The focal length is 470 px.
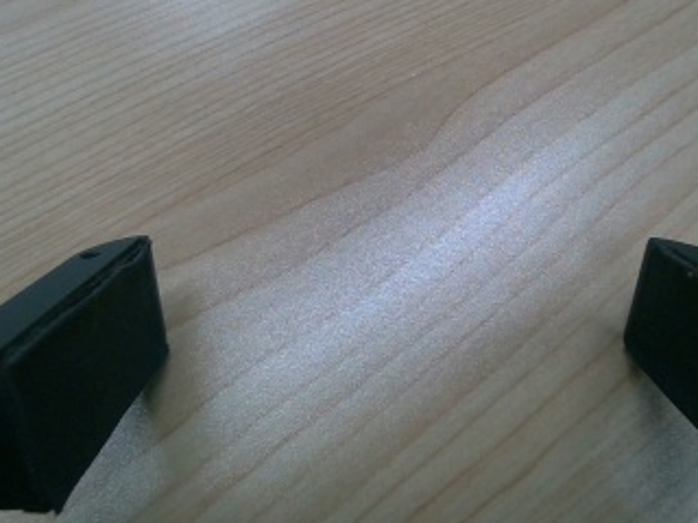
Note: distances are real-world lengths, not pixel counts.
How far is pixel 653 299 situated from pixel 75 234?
0.382 ft

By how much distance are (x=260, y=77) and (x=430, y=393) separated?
8.9cm

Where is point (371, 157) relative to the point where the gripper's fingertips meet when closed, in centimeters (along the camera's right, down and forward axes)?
(-0.8, -3.1, 0.0)

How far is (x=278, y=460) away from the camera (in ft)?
0.285

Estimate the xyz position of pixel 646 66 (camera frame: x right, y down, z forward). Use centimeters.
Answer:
(8.0, -5.2, 12.3)

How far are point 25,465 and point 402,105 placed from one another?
0.103m

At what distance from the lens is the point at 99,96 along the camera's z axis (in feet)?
0.396

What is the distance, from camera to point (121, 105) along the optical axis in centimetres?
11.9

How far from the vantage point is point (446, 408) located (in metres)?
0.090

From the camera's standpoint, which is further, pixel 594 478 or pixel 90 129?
pixel 90 129

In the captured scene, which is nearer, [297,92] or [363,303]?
[363,303]

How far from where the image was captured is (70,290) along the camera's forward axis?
64mm

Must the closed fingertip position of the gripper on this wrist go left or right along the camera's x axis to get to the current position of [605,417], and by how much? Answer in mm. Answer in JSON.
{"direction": "right", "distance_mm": 35}

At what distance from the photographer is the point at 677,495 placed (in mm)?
83

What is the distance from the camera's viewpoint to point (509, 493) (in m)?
0.084

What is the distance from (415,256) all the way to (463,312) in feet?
0.052

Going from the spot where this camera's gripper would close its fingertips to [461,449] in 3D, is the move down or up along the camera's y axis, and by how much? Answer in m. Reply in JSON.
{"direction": "down", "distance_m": 0.029}

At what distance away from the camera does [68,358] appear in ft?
0.201

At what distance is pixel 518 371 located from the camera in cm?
9.3

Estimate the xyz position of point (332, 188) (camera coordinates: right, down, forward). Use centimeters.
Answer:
(-0.4, -1.7, 10.9)

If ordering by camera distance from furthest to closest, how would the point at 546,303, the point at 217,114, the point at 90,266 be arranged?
1. the point at 217,114
2. the point at 546,303
3. the point at 90,266

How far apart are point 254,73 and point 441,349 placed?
0.278 ft

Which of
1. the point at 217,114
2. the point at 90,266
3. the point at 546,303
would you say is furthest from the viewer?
the point at 217,114

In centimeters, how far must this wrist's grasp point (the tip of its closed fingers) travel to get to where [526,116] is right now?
5.3

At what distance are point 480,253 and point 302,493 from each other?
6.0 cm

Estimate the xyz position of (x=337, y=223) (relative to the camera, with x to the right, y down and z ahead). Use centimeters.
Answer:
(-0.3, -0.9, 10.6)

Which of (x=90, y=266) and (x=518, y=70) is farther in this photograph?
(x=518, y=70)
